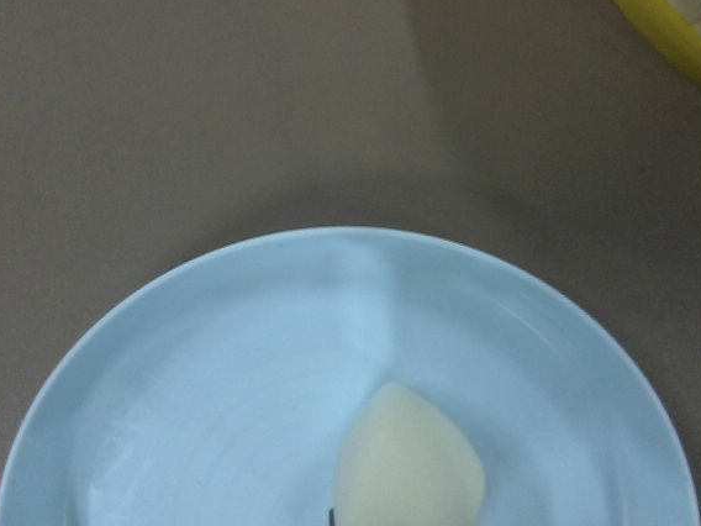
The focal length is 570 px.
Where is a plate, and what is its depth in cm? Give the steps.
Location: (193, 366)
Edges: (51, 376), (643, 376)
Size in the image = 643 - 51 = 592 px
Physical size ≈ 15.6 cm
Depth = focal length * physical size / size in the image = 570 * 15.6 / 592 = 15.0 cm
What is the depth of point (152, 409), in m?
0.165
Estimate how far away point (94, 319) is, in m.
0.169
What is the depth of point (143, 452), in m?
0.166
